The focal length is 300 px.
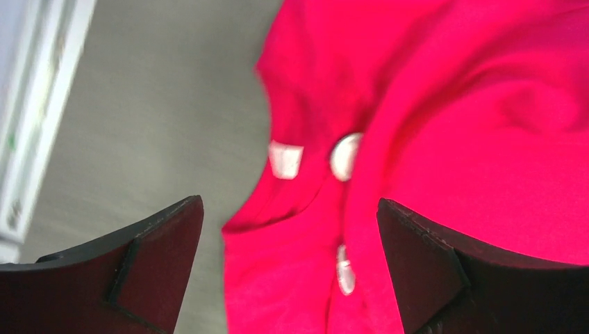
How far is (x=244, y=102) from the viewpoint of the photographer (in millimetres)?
259

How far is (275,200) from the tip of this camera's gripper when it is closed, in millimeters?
127

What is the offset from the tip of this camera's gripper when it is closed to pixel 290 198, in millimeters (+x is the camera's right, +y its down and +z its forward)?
(0, 10, 126)

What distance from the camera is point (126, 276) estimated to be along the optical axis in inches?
3.26

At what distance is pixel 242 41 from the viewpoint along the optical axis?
0.816 ft

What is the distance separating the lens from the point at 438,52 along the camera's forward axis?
0.817 feet

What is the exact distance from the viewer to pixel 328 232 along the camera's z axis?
0.919 ft

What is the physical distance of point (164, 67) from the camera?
0.25 meters

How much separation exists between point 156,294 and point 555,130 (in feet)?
1.10

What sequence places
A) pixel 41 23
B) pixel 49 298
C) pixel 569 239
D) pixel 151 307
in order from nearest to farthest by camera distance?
pixel 49 298 < pixel 151 307 < pixel 41 23 < pixel 569 239

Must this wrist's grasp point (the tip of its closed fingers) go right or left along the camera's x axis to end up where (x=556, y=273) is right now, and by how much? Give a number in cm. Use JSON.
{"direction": "right", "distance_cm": 4.7}

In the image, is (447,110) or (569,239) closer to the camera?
(447,110)

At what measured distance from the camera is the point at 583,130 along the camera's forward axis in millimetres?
267

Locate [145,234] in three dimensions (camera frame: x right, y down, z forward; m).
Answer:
(-0.048, 0.021, 0.096)

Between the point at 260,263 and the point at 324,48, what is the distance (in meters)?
0.20

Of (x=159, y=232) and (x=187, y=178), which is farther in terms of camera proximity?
(x=187, y=178)

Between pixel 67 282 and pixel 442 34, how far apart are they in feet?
0.93

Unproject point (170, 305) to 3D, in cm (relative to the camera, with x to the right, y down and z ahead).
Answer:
(-4.7, 5.2, 11.2)

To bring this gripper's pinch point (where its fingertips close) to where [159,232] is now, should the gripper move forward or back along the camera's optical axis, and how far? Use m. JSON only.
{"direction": "back", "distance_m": 0.047}

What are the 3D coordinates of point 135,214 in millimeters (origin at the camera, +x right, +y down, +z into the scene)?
(-146, 43, 275)

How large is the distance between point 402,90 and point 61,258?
0.25 metres

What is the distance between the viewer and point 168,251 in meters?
0.11

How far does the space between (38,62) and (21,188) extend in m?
0.11

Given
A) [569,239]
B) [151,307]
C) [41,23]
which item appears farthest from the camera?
[569,239]

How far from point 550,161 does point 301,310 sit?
27.4 centimetres

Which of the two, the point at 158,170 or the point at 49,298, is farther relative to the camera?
the point at 158,170

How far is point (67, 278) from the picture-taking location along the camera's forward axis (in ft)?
0.20
